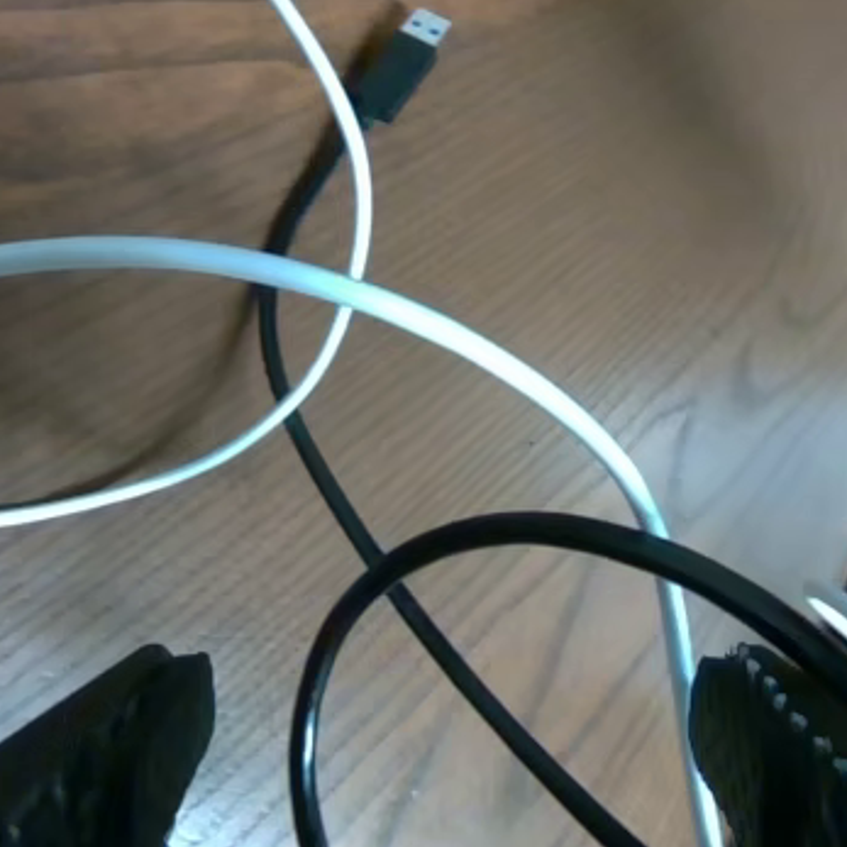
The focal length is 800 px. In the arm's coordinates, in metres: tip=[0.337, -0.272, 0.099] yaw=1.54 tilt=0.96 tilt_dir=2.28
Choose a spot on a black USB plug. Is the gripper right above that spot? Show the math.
Black USB plug: at (399, 64)
Where the gripper would land: (82, 610)
Offset right in the picture ≈ 0.075 m
Offset up in the picture ≈ 0.153 m
Picture right, in the arm's axes = (cos(yaw), sin(yaw)) = (cos(1.54), sin(1.54)) = (0.031, 1.000)
Picture up, in the arm's axes = (-sin(yaw), cos(yaw)) = (-1.000, 0.031)
Move = offset right × picture right + offset up × picture up = 0.075 × (0.031, 1.000) + 0.153 × (-1.000, 0.031) = (-0.151, 0.080) m
New position = tip + move = (0.337, -0.272) + (-0.151, 0.080) = (0.186, -0.192) m
Distance to move = √((-0.151)² + 0.080²) = 0.171 m
Lined up (within 0.02 m)? 0.171 ≥ 0.02, so no
